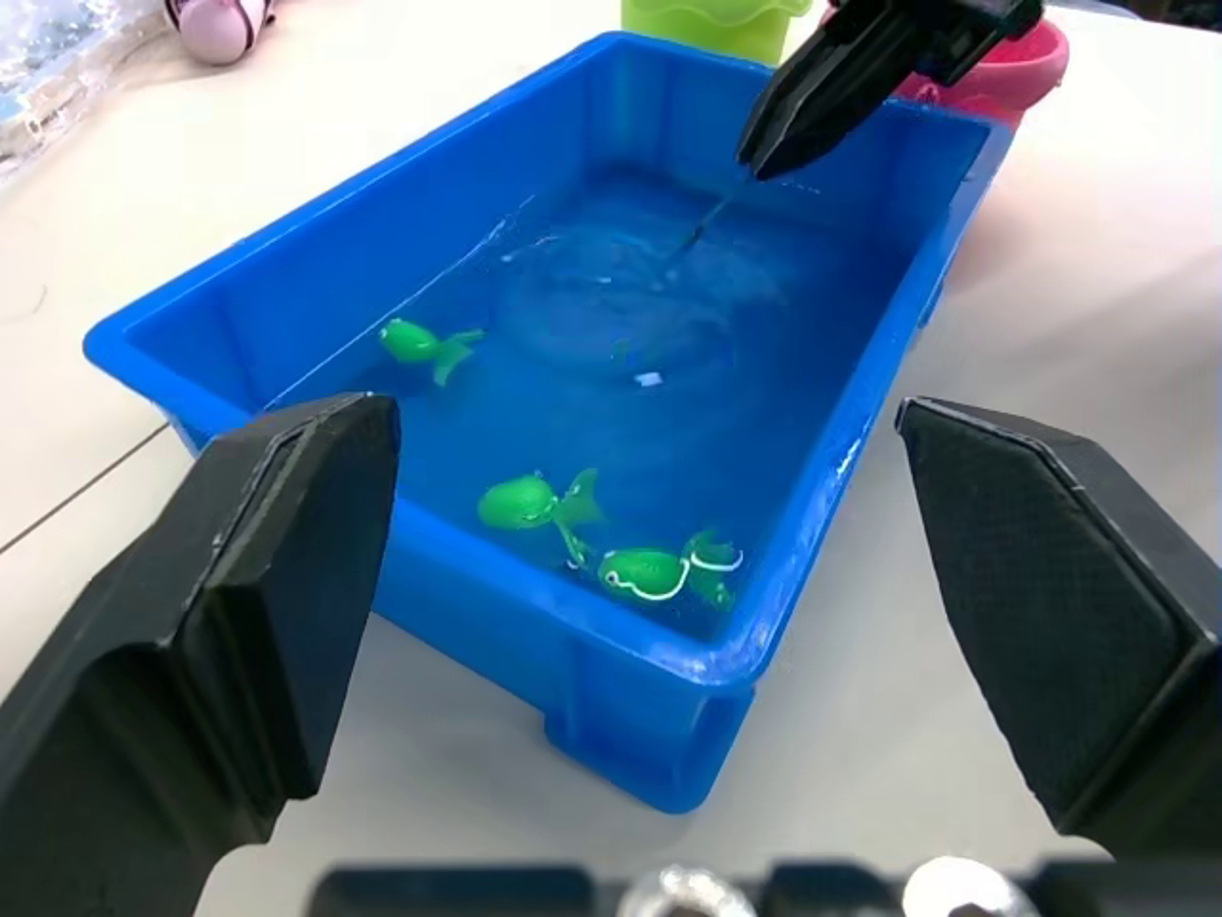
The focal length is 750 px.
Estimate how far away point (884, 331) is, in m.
0.213
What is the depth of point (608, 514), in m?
0.233
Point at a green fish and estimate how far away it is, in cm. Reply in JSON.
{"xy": [409, 342], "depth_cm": 27.9}
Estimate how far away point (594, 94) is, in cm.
35.9
